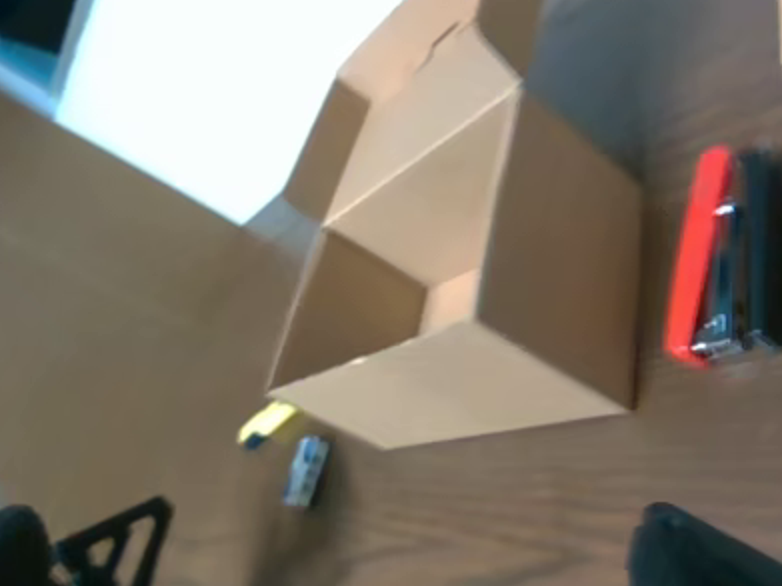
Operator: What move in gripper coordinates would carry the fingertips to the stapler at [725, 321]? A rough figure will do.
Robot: 16 cm to the right, 4 cm down and 17 cm forward
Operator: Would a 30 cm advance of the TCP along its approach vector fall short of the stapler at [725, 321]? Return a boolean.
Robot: false
